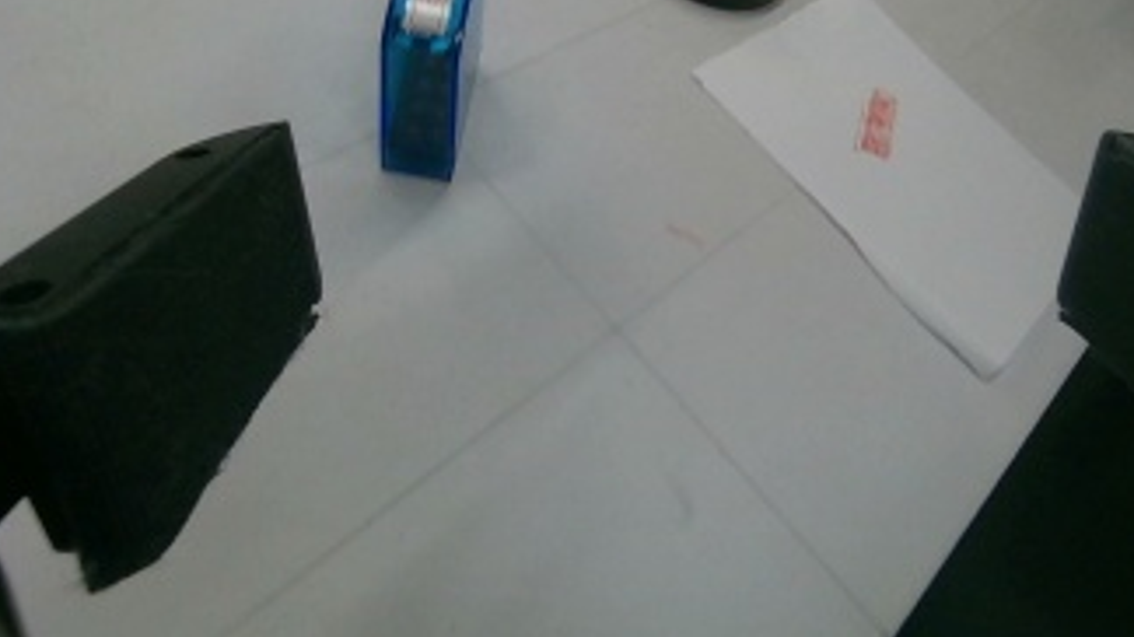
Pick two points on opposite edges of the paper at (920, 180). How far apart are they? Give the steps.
Actual span ≈ 14.5 cm
Edge pixels: (772, 32), (1047, 306)
Span in pixels = √((1047 − 772)² + (306 − 32)²) = 388 px
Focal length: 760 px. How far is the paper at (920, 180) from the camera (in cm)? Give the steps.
Depth = focal length × actual span ÷ span in pixels = 760 × 14.5 ÷ 388 = 28.4 cm
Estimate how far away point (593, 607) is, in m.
0.177
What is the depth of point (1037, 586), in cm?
22.4
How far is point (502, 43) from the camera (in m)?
0.261
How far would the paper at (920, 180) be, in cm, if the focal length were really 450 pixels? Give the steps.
Depth = focal length × actual span ÷ span in pixels = 450 × 14.5 ÷ 388 = 16.8 cm
